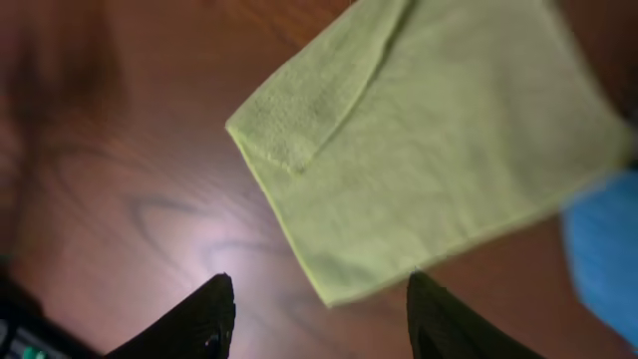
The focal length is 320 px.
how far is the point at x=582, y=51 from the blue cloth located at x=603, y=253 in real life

Close to 17.2 centimetres.

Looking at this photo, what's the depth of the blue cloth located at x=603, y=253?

The depth is 25.2 centimetres.

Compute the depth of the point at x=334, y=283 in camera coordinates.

Maybe 31.1 centimetres.

